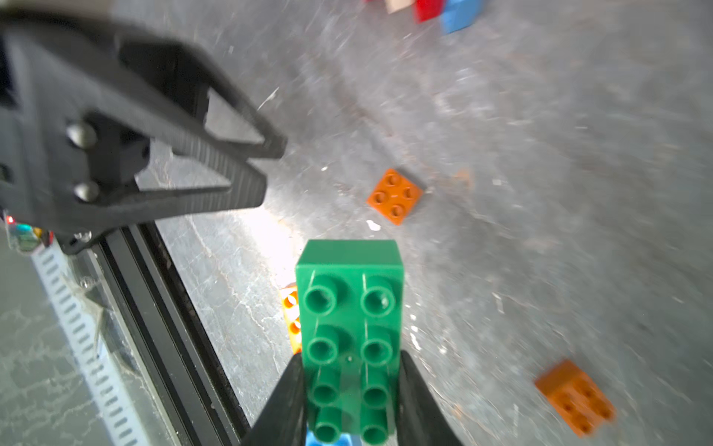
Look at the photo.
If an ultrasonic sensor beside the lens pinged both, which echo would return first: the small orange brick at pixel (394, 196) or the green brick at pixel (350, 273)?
the green brick
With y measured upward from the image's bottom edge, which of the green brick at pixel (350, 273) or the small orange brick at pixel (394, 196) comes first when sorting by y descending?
the small orange brick
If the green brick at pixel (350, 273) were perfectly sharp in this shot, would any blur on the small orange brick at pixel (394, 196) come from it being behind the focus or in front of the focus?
behind the focus
